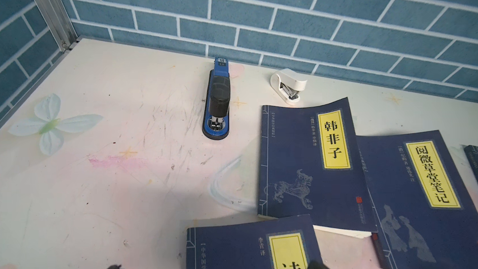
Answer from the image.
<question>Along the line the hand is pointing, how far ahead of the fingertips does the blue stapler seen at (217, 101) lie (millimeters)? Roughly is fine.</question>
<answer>190</answer>
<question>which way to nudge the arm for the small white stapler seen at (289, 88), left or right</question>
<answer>right</answer>
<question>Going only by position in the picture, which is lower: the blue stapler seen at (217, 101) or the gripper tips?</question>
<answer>the gripper tips</answer>
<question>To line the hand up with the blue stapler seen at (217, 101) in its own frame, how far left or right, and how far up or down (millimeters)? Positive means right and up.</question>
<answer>(3, 36)</answer>
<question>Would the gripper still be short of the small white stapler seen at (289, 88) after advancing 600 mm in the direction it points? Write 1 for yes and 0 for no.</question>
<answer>0</answer>
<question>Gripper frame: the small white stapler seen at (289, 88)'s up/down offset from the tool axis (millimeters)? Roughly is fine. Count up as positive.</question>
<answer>36</answer>
